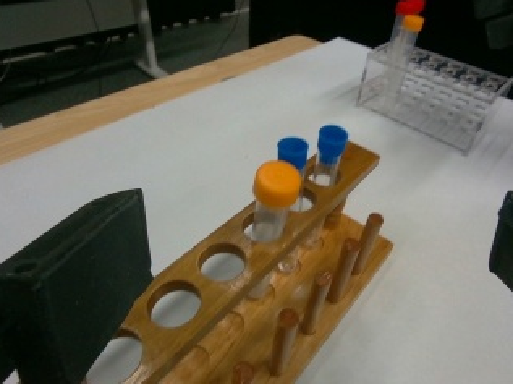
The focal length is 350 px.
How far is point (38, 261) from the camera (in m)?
0.055
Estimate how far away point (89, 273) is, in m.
0.064
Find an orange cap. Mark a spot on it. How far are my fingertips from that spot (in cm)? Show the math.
Where the fingertips would meet: pixel (316, 213), depth ≈ 11.4 cm
Orange cap: pixel (277, 177), depth ≈ 15.7 cm
Forward = object depth - fingertip depth = 15.7 - 11.4 = 4.3 cm
Right of the fingertips ≈ -1.4 cm
Down from the fingertips ≈ -1.3 cm
Distance = √(forward² + right² + down²) = √(4.3² + (-1.4)² + (-1.3)²) = 4.7 cm
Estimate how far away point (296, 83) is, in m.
0.508
